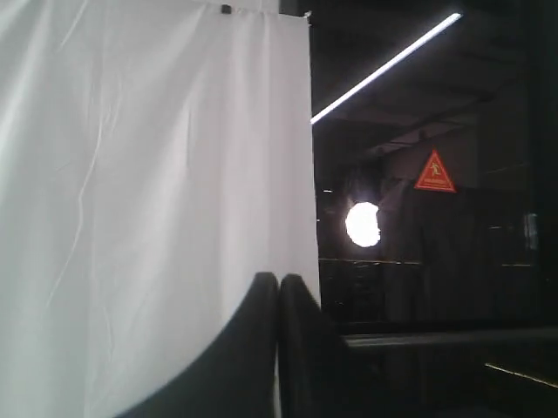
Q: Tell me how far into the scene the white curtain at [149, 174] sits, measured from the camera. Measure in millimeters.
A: 560 millimeters.
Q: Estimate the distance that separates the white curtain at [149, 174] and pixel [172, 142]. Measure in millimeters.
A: 51 millimeters.
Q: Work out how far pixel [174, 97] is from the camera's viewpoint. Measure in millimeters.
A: 561 millimeters.
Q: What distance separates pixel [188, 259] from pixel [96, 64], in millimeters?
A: 274 millimeters.
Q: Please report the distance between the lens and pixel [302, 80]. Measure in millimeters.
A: 588 millimeters.
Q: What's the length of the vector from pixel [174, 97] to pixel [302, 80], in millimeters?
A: 172 millimeters.
